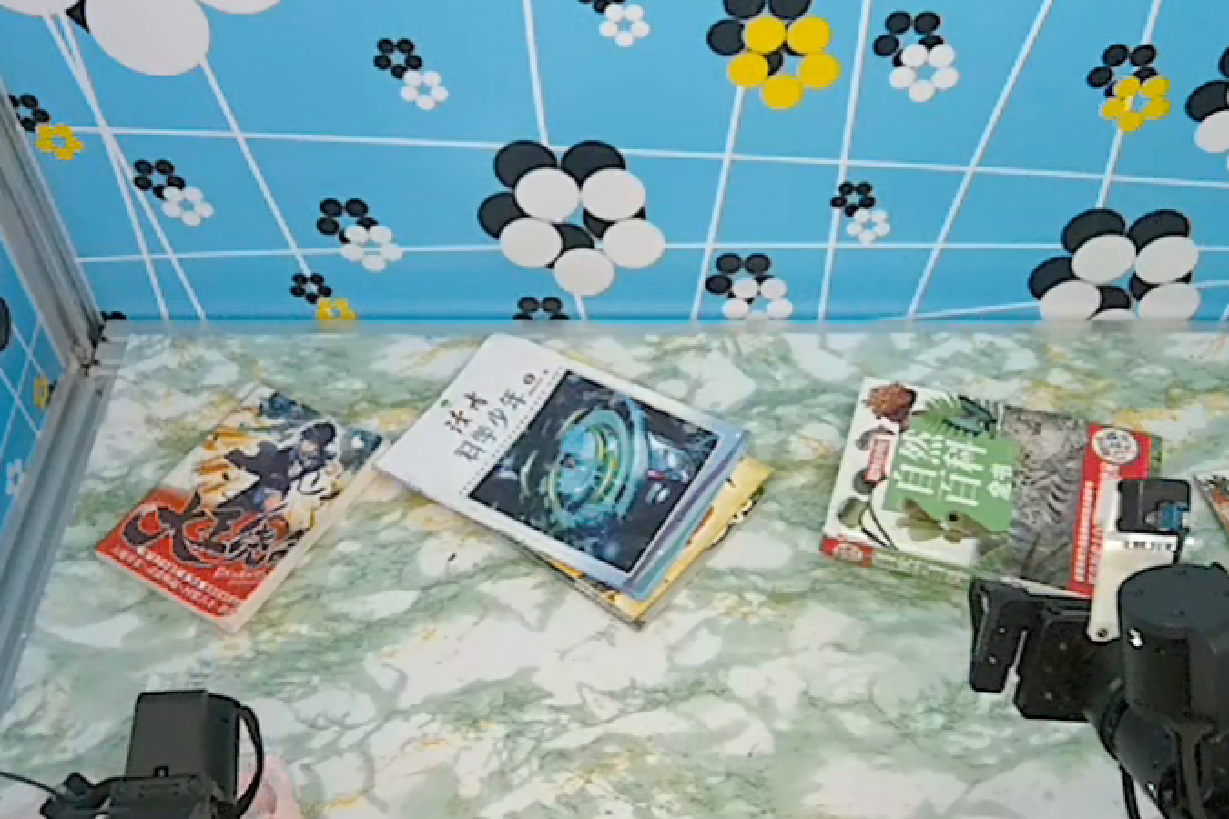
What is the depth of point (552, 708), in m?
0.986
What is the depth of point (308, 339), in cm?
122.8
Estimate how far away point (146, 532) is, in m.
1.070
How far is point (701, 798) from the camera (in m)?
0.939
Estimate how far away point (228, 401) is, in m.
1.174
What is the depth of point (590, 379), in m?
1.164
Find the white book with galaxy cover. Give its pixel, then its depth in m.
(605, 477), 1.101 m
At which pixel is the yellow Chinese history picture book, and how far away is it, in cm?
(634, 605), 102.8 cm
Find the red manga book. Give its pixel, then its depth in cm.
(246, 503), 108.5 cm
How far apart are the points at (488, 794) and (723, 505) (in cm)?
30.2
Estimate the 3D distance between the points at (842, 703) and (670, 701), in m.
0.126
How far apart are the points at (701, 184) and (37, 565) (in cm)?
63.5
